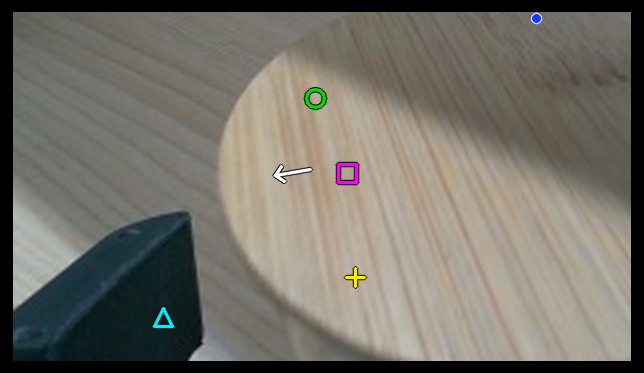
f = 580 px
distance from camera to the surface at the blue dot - 9 cm
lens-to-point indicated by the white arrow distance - 7 cm
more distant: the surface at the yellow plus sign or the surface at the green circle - the surface at the green circle
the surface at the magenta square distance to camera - 7 cm
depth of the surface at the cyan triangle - 8 cm
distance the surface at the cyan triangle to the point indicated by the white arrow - 3 cm
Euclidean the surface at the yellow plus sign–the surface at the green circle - 3 cm
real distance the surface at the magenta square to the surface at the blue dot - 4 cm
